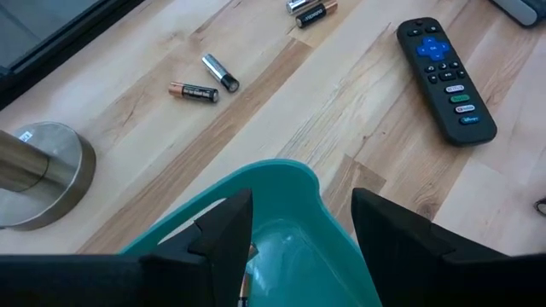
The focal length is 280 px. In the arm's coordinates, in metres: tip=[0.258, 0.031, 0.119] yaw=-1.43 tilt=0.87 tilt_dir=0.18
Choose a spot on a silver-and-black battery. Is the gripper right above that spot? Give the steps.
Silver-and-black battery: at (224, 78)
Going straight down, the gripper lands at: (296, 256)
Offset right in the image ≈ -0.065 m
Offset up in the image ≈ 0.164 m
Image right, in the arm's axes = (cos(yaw), sin(yaw)) = (cos(-1.43), sin(-1.43)) = (0.140, -0.990)
Image up, in the arm's axes = (-sin(yaw), cos(yaw)) = (0.990, 0.140)
Move = offset right × image right + offset up × image up = -0.065 × (0.140, -0.990) + 0.164 × (0.990, 0.140) = (0.153, 0.087) m
Target = tip + move = (0.258, 0.031) + (0.153, 0.087) = (0.411, 0.118) m
Distance to move = √(0.153² + 0.087²) = 0.176 m
Lined up (within 0.02 m)? 0.176 ≥ 0.02, so no
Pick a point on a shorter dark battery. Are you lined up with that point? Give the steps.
Shorter dark battery: at (184, 90)
Going straight down, the gripper lands at: (296, 256)
Offset right in the image ≈ -0.104 m
Offset up in the image ≈ 0.151 m
Image right, in the arm's axes = (cos(yaw), sin(yaw)) = (cos(-1.43), sin(-1.43)) = (0.140, -0.990)
Image up, in the arm's axes = (-sin(yaw), cos(yaw)) = (0.990, 0.140)
Move = offset right × image right + offset up × image up = -0.104 × (0.140, -0.990) + 0.151 × (0.990, 0.140) = (0.135, 0.124) m
Target = tip + move = (0.258, 0.031) + (0.135, 0.124) = (0.393, 0.155) m
Distance to move = √(0.135² + 0.124²) = 0.183 m
Lined up (within 0.02 m)? 0.183 ≥ 0.02, so no
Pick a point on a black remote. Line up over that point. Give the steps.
Black remote: at (461, 114)
Going straight down, the gripper lands at: (296, 256)
Offset right in the image ≈ 0.140 m
Offset up in the image ≈ 0.104 m
Image right, in the arm's axes = (cos(yaw), sin(yaw)) = (cos(-1.43), sin(-1.43)) = (0.140, -0.990)
Image up, in the arm's axes = (-sin(yaw), cos(yaw)) = (0.990, 0.140)
Move = offset right × image right + offset up × image up = 0.140 × (0.140, -0.990) + 0.104 × (0.990, 0.140) = (0.123, -0.124) m
Target = tip + move = (0.258, 0.031) + (0.123, -0.124) = (0.381, -0.093) m
Distance to move = √(0.123² + (-0.124)²) = 0.175 m
Lined up to begin with (within 0.02 m)? 0.175 ≥ 0.02, so no
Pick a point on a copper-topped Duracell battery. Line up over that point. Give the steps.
Copper-topped Duracell battery: at (308, 20)
Going straight down, the gripper lands at: (296, 256)
Offset right in the image ≈ 0.022 m
Offset up in the image ≈ 0.238 m
Image right, in the arm's axes = (cos(yaw), sin(yaw)) = (cos(-1.43), sin(-1.43)) = (0.140, -0.990)
Image up, in the arm's axes = (-sin(yaw), cos(yaw)) = (0.990, 0.140)
Move = offset right × image right + offset up × image up = 0.022 × (0.140, -0.990) + 0.238 × (0.990, 0.140) = (0.239, 0.012) m
Target = tip + move = (0.258, 0.031) + (0.239, 0.012) = (0.497, 0.043) m
Distance to move = √(0.239² + 0.012²) = 0.239 m
Lined up to begin with (within 0.02 m)? 0.239 ≥ 0.02, so no
